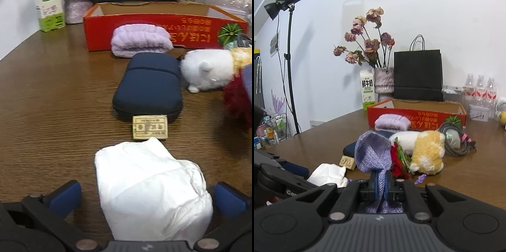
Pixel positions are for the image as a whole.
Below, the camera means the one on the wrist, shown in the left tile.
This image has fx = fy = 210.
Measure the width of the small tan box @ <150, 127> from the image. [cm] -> 2.0 centimetres
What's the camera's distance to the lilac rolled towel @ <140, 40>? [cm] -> 31.3 centimetres
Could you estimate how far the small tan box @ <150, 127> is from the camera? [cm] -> 18.6 centimetres
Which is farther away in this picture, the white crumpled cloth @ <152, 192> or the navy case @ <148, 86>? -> The navy case
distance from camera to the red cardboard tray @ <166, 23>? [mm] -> 344 millimetres
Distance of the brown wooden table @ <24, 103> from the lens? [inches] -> 9.7 inches
